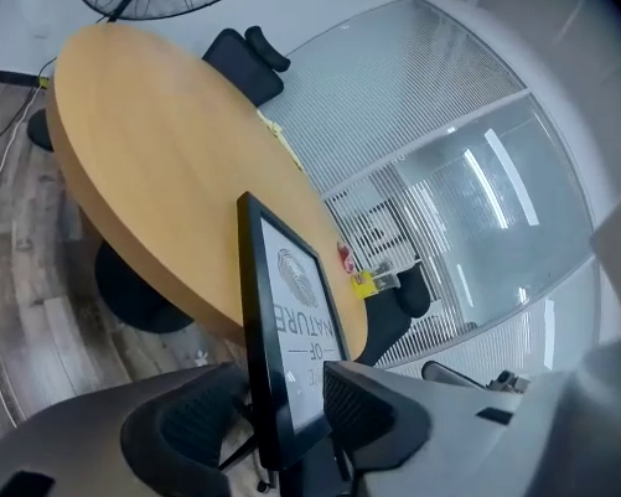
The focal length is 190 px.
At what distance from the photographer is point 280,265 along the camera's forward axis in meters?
0.17

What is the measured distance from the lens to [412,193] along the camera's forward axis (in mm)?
952

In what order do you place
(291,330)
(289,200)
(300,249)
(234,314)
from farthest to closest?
(289,200), (300,249), (291,330), (234,314)

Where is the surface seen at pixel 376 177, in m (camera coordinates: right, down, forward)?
(0.358, -0.382, 0.994)

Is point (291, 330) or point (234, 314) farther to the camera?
point (291, 330)

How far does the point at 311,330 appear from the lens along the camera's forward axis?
16.0 cm

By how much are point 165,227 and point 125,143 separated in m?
0.07

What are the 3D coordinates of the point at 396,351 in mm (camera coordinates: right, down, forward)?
(519, 582, 974)

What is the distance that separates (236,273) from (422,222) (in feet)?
3.46

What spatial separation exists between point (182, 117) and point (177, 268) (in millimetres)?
186

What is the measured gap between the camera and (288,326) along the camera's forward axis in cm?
12.8

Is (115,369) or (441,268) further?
(441,268)

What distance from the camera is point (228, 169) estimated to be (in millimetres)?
188

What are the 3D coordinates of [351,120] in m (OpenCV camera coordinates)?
(0.247, -0.720, 0.978)

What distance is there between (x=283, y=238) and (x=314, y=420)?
16.8cm

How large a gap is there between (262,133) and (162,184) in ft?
1.64

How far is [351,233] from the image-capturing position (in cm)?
104.0

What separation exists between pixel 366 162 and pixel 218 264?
3.434 feet

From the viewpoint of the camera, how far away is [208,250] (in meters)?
0.11

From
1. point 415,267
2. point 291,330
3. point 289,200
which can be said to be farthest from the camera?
point 415,267

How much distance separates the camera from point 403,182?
3.151 feet

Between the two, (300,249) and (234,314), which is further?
(300,249)

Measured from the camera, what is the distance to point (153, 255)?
0.07 meters
